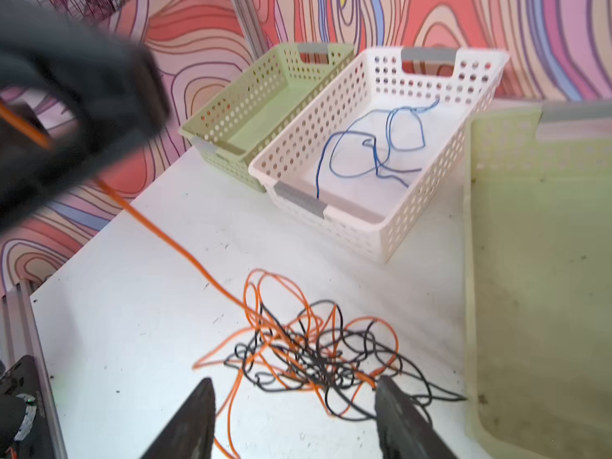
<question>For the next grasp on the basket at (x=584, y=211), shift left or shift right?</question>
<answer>Right.</answer>
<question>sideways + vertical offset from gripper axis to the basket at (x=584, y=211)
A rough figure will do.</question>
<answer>0.30 metres right, then 0.02 metres down.</answer>
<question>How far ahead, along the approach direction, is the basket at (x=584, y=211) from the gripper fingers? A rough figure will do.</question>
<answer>Approx. 0.20 metres.</answer>
